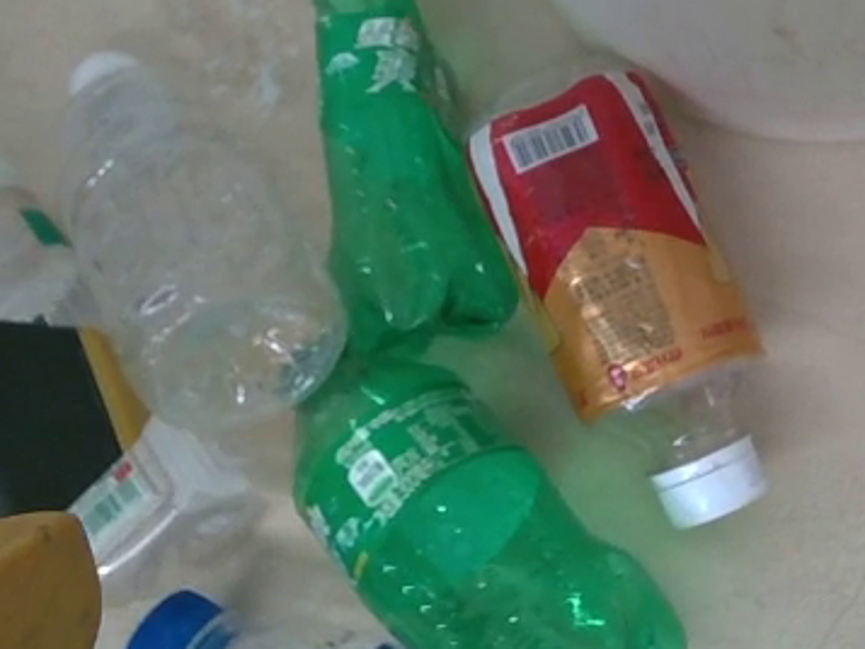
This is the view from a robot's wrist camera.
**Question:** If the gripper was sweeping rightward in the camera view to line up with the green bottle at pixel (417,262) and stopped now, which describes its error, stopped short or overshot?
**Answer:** Overshot.

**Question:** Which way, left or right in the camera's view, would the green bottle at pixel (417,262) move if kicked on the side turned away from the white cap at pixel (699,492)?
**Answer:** Right.

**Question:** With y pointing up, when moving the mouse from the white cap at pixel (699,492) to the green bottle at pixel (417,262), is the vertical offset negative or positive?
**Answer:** Positive.

